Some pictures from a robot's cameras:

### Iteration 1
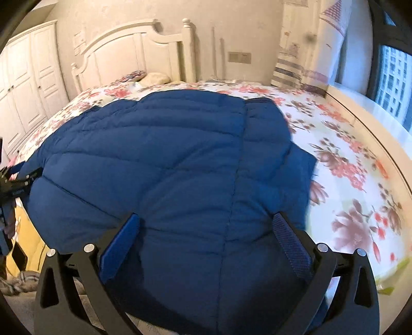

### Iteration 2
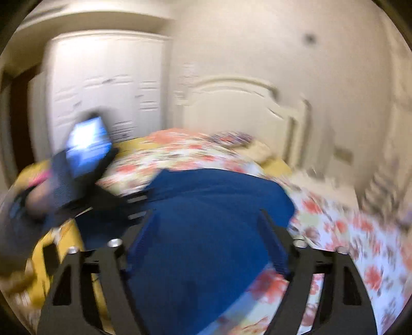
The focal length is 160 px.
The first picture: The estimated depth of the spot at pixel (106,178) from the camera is 13cm.
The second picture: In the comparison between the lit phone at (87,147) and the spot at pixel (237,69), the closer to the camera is the lit phone at (87,147).
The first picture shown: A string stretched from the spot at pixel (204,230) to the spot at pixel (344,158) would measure 28cm.
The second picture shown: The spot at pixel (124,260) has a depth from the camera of 6cm.
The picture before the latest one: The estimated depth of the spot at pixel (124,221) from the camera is 9cm.
